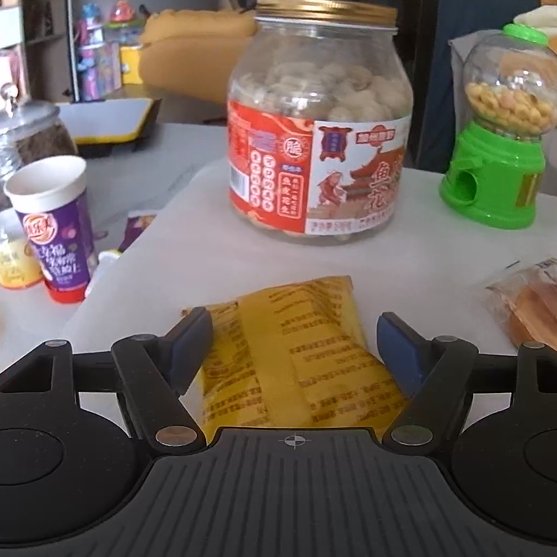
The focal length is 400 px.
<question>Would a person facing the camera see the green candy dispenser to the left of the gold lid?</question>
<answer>Yes.</answer>
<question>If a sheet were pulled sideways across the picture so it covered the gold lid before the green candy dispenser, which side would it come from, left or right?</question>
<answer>Left.</answer>
